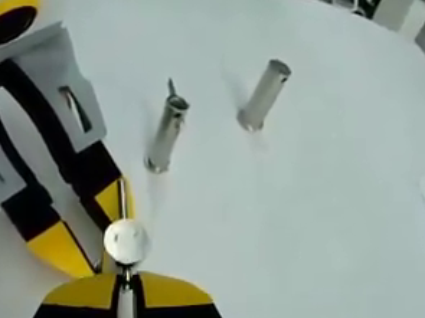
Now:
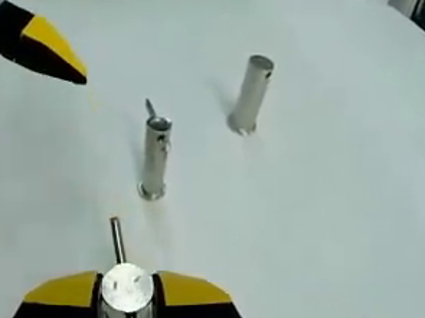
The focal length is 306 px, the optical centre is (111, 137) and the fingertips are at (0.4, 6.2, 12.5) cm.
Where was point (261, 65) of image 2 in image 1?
[279, 70]
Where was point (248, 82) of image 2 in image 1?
[264, 83]
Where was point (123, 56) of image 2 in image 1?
[150, 35]
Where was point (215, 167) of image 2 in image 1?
[219, 154]
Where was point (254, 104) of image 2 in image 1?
[265, 104]
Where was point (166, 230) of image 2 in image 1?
[163, 203]
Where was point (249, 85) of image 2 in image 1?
[264, 86]
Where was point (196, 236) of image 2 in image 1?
[190, 214]
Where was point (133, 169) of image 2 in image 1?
[143, 138]
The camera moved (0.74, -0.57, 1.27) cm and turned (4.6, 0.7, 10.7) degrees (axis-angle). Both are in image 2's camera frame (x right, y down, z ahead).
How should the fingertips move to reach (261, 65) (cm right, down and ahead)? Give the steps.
In image 1: (279, 70)
Lens distortion: too large to triangulate
Depth by eye ≈ 19.4 cm
Right of the camera ≈ 10.6 cm
Down from the camera ≈ -5.1 cm
From the fingertips = (right, down, depth) − fingertips = (10.6, -5.1, 19.4) − (0.4, 6.2, 12.5) = (10.2, -11.3, 6.9) cm
Between the fingers? no
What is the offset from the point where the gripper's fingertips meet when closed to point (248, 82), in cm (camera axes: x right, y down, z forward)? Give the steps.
In image 1: (264, 83)
Lens distortion: too large to triangulate
Depth by eye ≈ 20.7 cm
Right of the camera ≈ 10.1 cm
Down from the camera ≈ -4.1 cm
From the fingertips = (right, down, depth) − fingertips = (10.1, -4.1, 20.7) − (0.4, 6.2, 12.5) = (9.7, -10.3, 8.2) cm
Between the fingers? no
